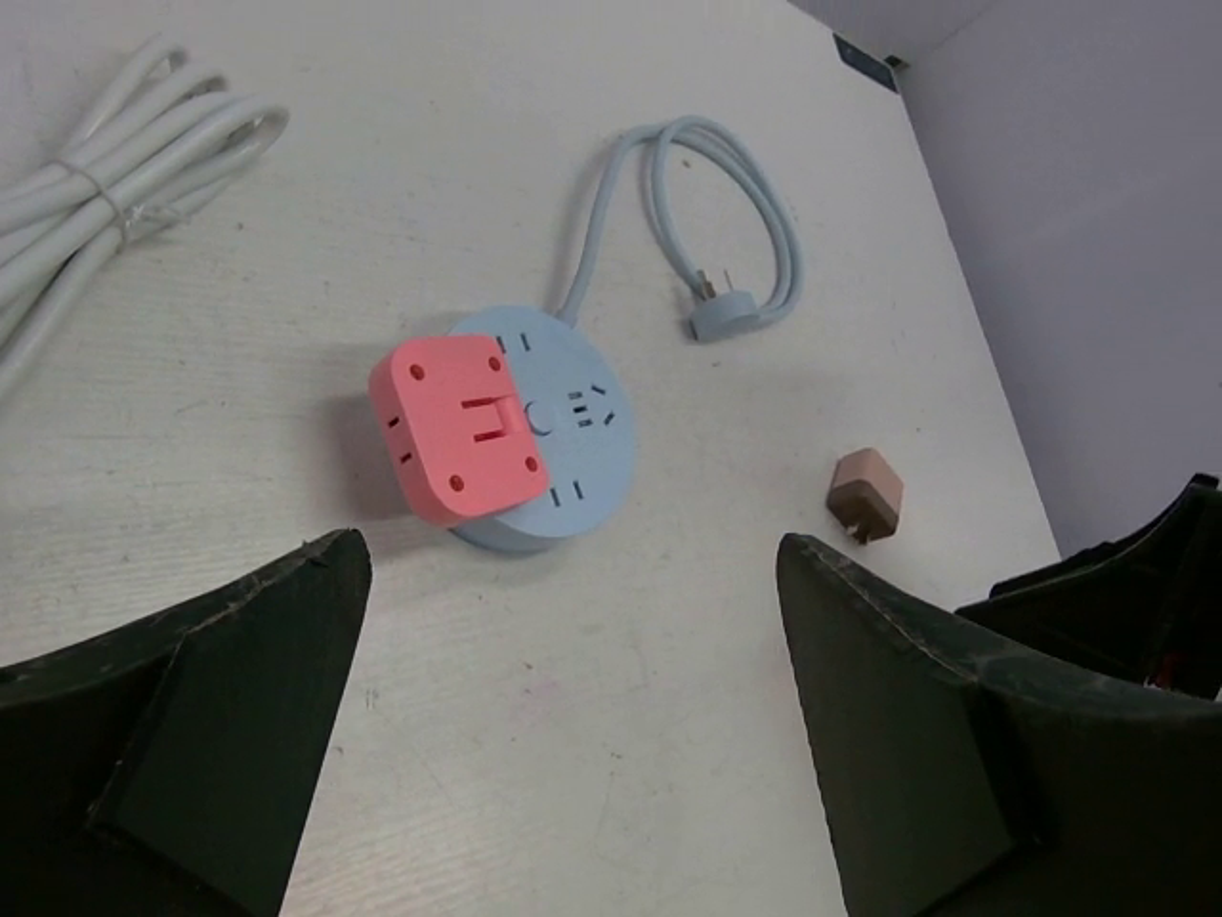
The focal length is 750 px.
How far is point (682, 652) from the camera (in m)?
0.359
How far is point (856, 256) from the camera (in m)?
0.593
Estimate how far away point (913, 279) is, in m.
0.651
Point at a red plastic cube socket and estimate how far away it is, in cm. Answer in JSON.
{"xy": [447, 405], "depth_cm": 25.7}
